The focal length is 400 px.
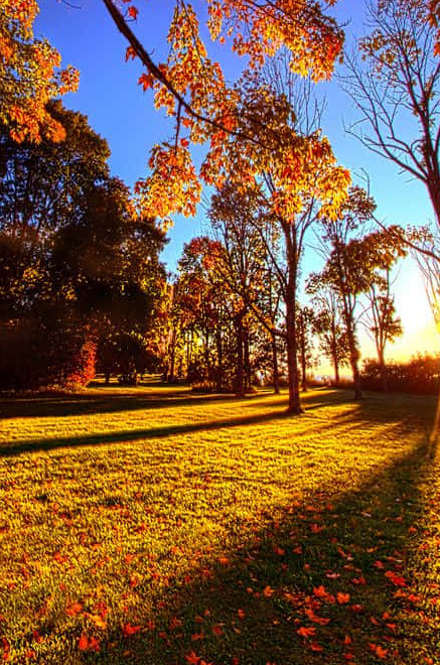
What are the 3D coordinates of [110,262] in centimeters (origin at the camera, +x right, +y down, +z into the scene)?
(-576, -347, 2042)

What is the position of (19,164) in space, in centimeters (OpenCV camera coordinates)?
(-1019, -830, 1994)

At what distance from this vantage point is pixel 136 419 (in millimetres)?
13650

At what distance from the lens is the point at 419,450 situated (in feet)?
34.8

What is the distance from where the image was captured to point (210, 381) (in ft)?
108

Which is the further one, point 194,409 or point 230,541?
point 194,409

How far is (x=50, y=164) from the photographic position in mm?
20338

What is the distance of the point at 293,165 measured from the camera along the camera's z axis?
634cm

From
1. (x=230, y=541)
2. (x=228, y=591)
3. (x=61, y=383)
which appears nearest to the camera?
(x=228, y=591)

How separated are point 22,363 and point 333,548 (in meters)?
17.7

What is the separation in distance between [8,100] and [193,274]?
1330 centimetres

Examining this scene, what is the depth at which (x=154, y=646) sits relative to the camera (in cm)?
297

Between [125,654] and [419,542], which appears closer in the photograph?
[125,654]

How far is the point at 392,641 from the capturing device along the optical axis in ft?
10.5

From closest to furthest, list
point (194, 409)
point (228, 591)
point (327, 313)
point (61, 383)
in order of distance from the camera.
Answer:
point (228, 591) < point (194, 409) < point (61, 383) < point (327, 313)

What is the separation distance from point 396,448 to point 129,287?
15154 mm

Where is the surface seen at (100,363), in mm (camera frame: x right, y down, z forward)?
(-11723, 3152, 37301)

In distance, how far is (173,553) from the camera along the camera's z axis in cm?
450

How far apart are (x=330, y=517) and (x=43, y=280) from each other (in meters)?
18.2

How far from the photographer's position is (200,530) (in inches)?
204

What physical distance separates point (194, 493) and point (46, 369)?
15757 mm

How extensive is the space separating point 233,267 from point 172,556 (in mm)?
18751

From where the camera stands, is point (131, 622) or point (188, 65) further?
point (188, 65)
